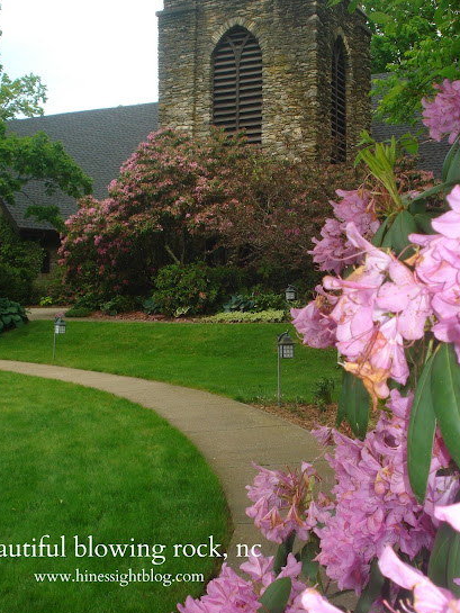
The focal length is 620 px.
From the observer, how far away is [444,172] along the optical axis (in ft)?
4.81

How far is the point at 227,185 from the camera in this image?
672 inches

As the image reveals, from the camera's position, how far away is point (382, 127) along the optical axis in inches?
904

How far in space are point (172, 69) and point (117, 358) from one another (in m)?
11.7

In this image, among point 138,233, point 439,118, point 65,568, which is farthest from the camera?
point 138,233

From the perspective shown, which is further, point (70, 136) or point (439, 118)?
point (70, 136)

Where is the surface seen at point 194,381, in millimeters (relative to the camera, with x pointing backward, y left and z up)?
(-9339, 540, -1130)

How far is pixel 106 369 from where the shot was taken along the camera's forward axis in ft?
35.2

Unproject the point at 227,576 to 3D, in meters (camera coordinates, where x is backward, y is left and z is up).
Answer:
(-1.49, 0.01, -0.65)

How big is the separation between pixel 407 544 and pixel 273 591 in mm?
298

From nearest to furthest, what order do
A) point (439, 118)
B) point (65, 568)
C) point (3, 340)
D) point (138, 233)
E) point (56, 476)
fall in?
point (439, 118)
point (65, 568)
point (56, 476)
point (3, 340)
point (138, 233)

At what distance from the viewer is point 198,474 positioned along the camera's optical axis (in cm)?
485

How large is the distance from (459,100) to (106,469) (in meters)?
4.26

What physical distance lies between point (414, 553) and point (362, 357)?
61cm

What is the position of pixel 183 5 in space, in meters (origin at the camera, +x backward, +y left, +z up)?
(-19.70, 1.46, 9.56)

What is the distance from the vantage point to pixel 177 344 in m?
13.0

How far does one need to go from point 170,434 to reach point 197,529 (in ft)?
7.56

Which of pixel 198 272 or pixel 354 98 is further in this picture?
pixel 354 98

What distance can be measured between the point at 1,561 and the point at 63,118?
29.2 metres

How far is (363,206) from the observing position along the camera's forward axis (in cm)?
137

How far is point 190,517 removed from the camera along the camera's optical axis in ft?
13.2

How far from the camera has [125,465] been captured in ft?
16.9
